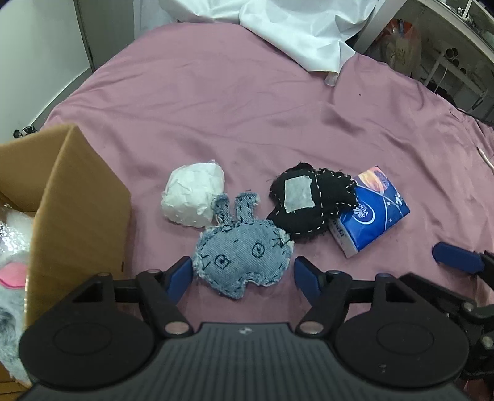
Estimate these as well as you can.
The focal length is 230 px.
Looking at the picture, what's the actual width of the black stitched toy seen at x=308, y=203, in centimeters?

6.1

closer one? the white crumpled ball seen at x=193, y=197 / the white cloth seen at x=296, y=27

white crumpled ball

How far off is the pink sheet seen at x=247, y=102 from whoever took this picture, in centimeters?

24.1

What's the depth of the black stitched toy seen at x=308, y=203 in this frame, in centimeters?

15.0

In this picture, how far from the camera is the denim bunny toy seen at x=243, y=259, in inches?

5.6

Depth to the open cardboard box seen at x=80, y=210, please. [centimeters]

9.4

